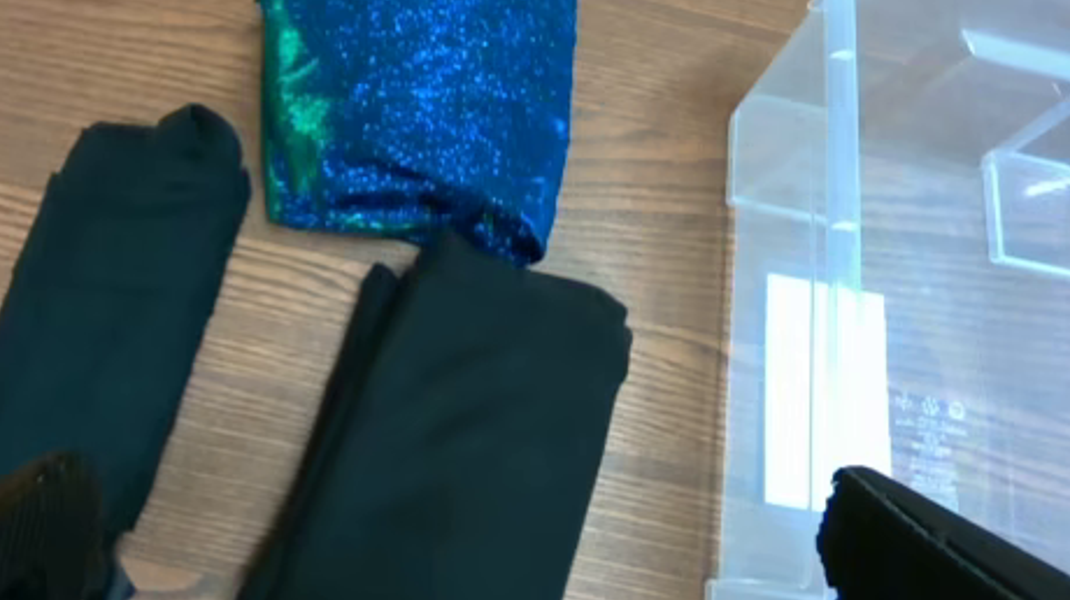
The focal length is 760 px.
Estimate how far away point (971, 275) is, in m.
0.454
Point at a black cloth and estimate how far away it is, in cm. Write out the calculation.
Position in the image: (417, 552)
Edges: (315, 430), (579, 527)
Size in the image = √((579 − 315)² + (527 − 430)²) = 281 px
Real size ≈ 12.7 cm
Depth = focal length × real size / size in the image = 760 × 12.7 / 281 = 34.3 cm
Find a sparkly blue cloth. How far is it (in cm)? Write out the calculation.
Position in the image: (417, 1)
Edges: (266, 53), (570, 76)
Size in the image = √((570 − 266)² + (76 − 53)²) = 305 px
Real size ≈ 15.9 cm
Depth = focal length × real size / size in the image = 760 × 15.9 / 305 = 39.6 cm
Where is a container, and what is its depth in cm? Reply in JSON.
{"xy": [964, 122], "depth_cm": 43.7}
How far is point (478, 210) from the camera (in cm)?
36.9
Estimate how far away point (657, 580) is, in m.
0.373
